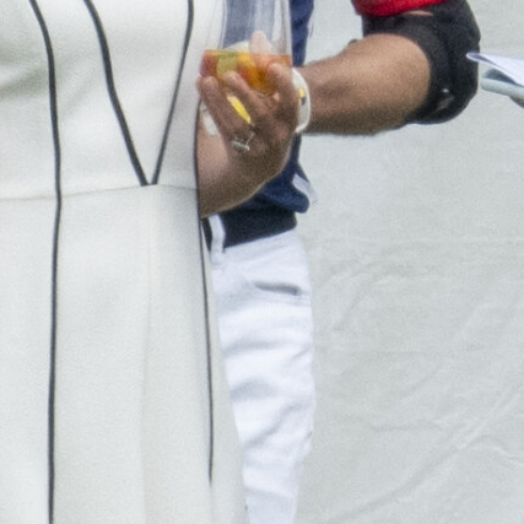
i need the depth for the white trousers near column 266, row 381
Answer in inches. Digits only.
125.5
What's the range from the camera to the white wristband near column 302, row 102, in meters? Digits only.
2.844
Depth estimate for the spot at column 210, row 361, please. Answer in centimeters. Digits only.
269.6
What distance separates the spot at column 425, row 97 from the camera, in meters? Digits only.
3.199
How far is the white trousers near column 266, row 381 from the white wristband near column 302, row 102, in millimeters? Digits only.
466
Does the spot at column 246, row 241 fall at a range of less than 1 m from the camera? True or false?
False.
